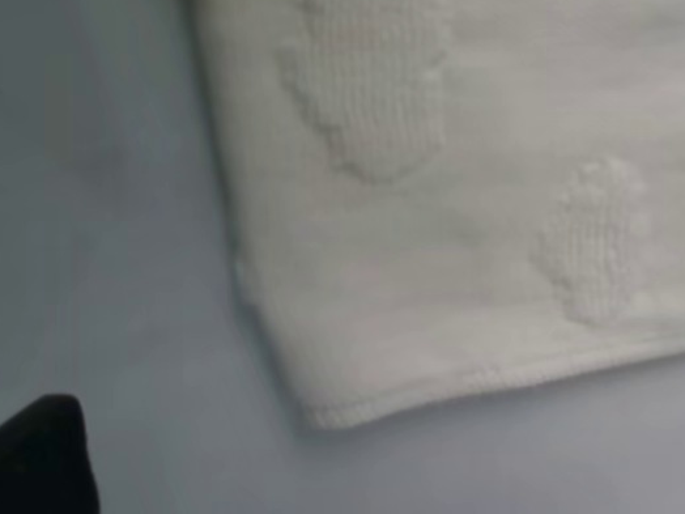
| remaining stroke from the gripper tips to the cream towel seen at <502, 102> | 5.2 cm |
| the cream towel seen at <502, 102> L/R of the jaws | right |
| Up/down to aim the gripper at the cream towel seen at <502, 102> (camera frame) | up |
